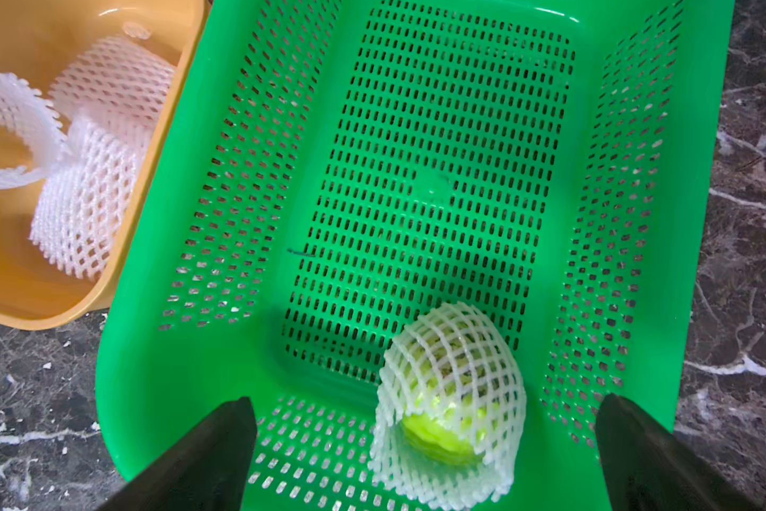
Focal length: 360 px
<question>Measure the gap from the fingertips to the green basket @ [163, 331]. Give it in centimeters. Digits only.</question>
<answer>16.5</answer>
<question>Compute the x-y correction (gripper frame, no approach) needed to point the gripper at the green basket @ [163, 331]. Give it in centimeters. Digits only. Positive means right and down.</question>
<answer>[-13.7, 4.6]</answer>
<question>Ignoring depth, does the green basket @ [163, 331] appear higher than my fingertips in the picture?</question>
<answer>yes</answer>
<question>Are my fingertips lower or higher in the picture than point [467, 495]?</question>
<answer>higher</answer>
